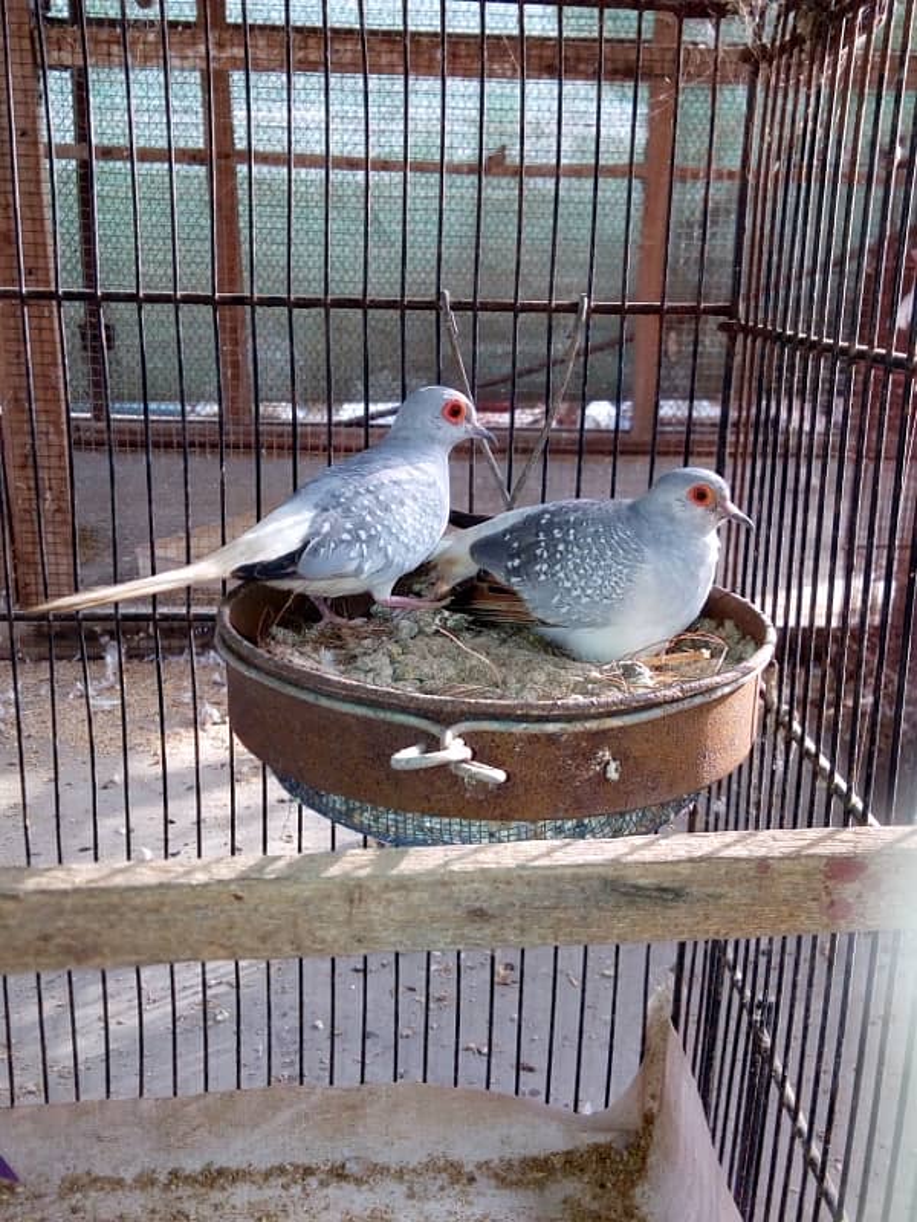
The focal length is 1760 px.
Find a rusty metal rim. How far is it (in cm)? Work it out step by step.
Pixel: (482, 711)
Endpoints: (220, 651), (761, 669)
Span in pixels = sqrt((761 - 220)^2 + (669 - 651)^2) = 541 px
Physical span ≈ 21.0 cm
Distance from the camera = focal length * physical span / span in pixels = 1760 * 21.0 / 541 = 68.3 cm
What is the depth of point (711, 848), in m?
0.594
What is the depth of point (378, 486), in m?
0.862
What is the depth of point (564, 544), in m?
0.830
